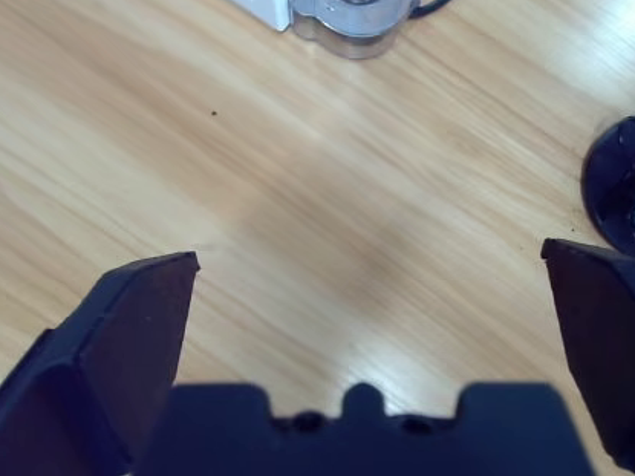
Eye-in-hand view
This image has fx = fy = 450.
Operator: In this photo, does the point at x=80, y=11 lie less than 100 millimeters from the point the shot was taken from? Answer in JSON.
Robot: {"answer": false}
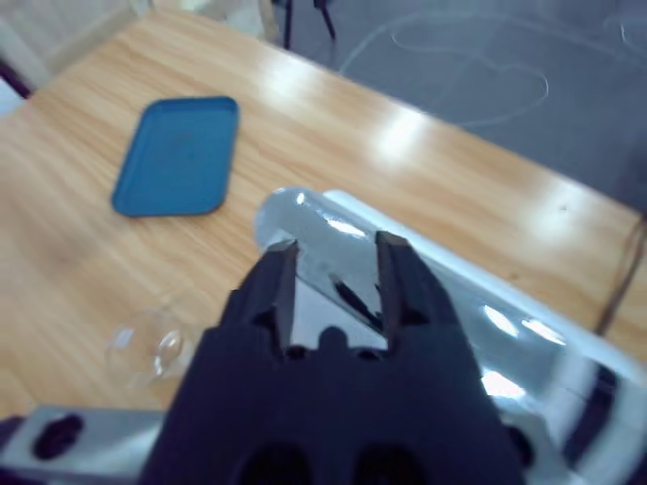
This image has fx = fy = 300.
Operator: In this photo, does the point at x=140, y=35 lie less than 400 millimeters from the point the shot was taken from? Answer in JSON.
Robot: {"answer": false}
